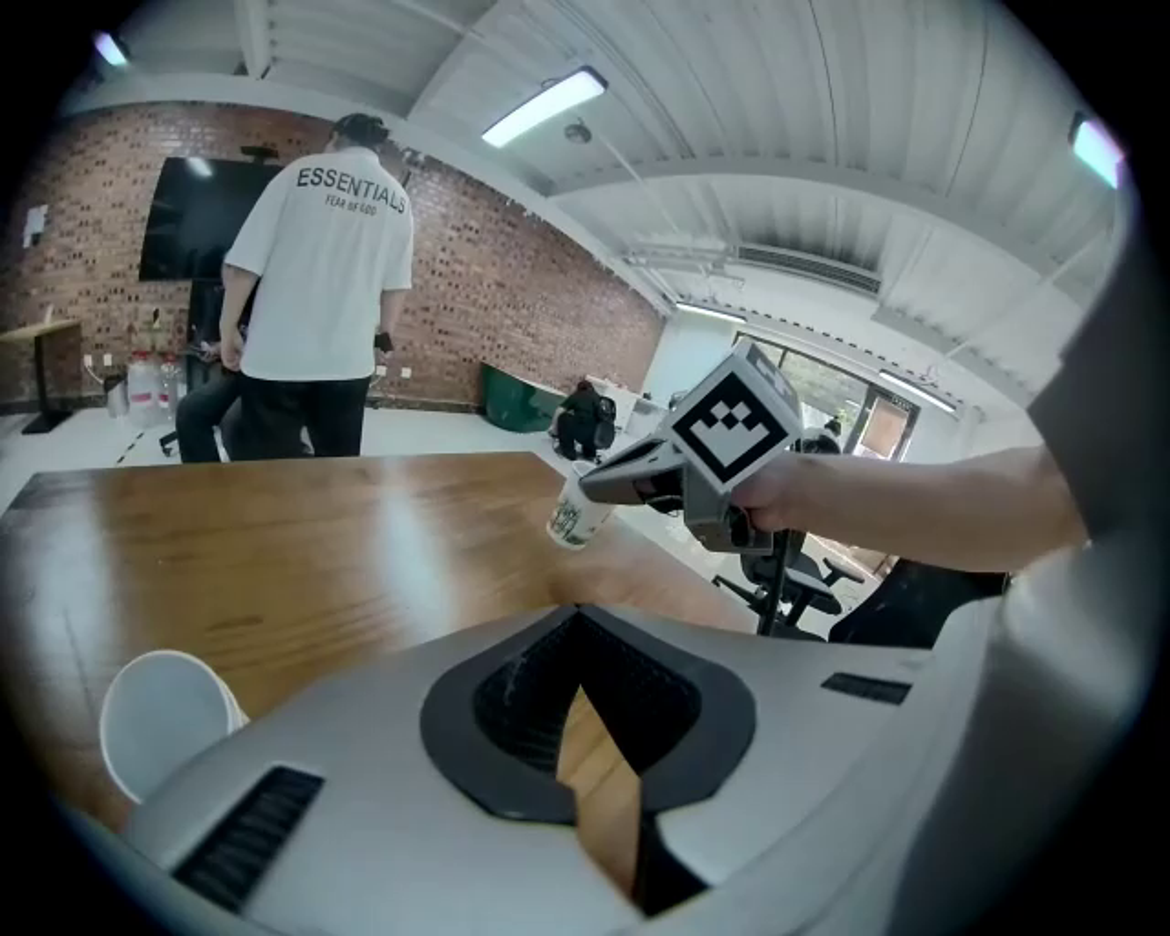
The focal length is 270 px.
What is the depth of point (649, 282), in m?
4.248
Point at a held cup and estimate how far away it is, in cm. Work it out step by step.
Pixel: (576, 516)
Edges: (557, 497), (602, 523)
Size in pixels = sqrt((602 - 557)^2 + (523 - 497)^2) = 52 px
Actual size: about 5.7 cm
Depth = focal length * actual size / size in pixels = 270 * 5.7 / 52 = 29.6 cm
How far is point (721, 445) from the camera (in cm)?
15.9
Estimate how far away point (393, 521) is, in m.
0.315
